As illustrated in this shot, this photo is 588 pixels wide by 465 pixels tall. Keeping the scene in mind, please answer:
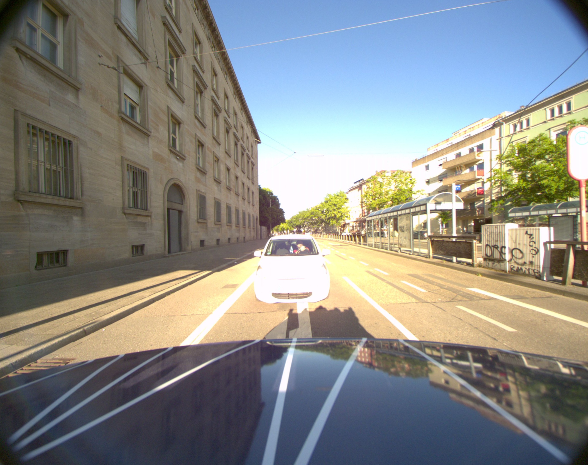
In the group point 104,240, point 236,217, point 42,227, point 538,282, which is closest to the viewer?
point 538,282

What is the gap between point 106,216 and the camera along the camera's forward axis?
810 cm

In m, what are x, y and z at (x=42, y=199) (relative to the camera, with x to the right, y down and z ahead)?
(-7.69, -1.06, 6.30)

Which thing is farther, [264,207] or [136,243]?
[264,207]

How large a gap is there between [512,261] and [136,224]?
46.5 feet

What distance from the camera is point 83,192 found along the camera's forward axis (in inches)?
286

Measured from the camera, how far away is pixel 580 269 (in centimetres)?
452

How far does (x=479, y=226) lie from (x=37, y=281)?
47.8 metres

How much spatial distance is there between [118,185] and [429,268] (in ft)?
43.9

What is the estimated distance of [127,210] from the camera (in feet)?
30.4

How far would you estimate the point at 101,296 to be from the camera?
532 centimetres

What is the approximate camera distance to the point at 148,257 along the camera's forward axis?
1036 cm

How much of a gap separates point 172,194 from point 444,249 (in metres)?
14.8

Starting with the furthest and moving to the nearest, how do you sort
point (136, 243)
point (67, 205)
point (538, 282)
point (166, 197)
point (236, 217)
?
point (236, 217)
point (166, 197)
point (136, 243)
point (67, 205)
point (538, 282)

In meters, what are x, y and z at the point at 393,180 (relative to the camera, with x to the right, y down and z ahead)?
(21.93, -12.01, 46.01)

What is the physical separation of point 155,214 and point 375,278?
36.6ft

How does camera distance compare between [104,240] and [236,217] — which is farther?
[236,217]

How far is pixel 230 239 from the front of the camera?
76.8 ft

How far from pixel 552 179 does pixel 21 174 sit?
33.1 metres

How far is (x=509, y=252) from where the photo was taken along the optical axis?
5974 millimetres

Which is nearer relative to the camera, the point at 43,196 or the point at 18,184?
the point at 18,184

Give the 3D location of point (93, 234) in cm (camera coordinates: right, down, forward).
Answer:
(-741, 0, 758)

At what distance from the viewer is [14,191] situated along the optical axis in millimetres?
5456
